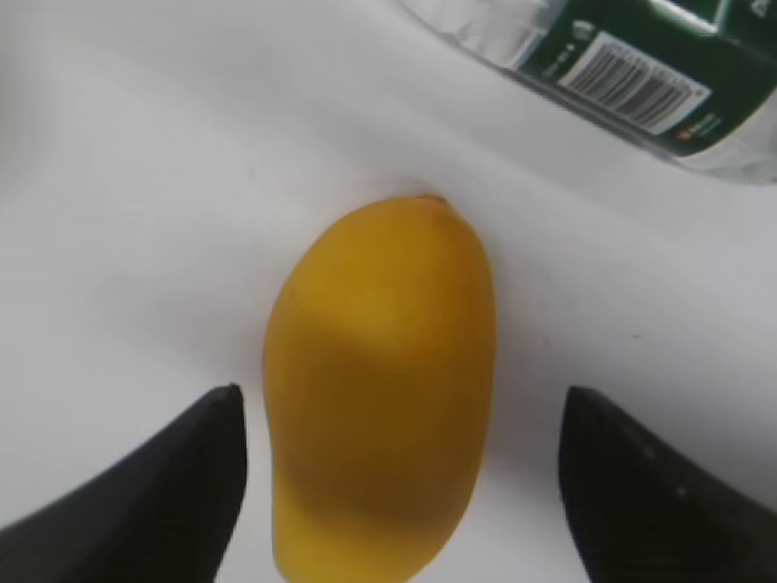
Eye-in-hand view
**Find: distance between gripper tips and the mango at [384, 389]. Tell me briefly.**
About 28 millimeters.

